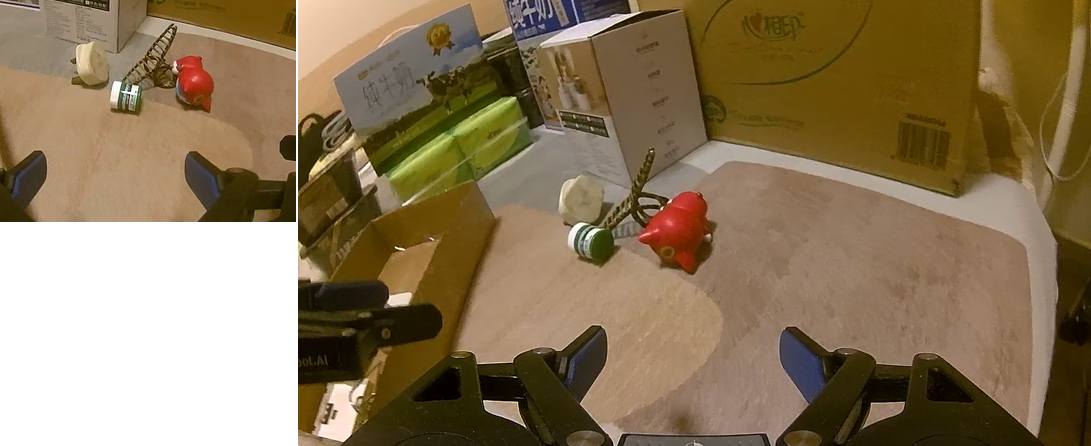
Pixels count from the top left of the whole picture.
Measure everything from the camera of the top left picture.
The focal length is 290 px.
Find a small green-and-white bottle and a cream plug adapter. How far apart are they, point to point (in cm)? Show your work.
Small green-and-white bottle: at (125, 100), depth ≈ 31.8 cm
Cream plug adapter: at (90, 65), depth ≈ 34.0 cm
Offset across the image ≈ 5.7 cm
Depth offset = 34.0 - 31.8 = 2.2 cm
Total distance = sqrt(offset across the image^2 + depth offset^2) = sqrt(5.7^2 + 2.2^2) = 6.1 cm
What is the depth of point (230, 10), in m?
0.453
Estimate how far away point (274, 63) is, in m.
0.418
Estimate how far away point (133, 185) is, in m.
0.260
